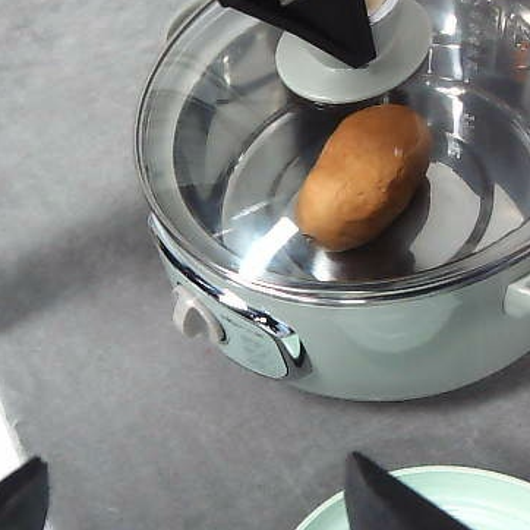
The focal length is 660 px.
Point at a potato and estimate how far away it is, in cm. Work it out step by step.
Pixel: (365, 177)
Edges: (322, 245), (407, 108)
Apparent size = sqrt((407 - 322)^2 + (245 - 108)^2) = 161 px
Physical size: about 8.8 cm
Distance = focal length * physical size / apparent size = 660 * 8.8 / 161 = 36.1 cm
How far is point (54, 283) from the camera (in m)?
0.511
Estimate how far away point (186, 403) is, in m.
0.434
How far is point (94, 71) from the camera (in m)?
0.613
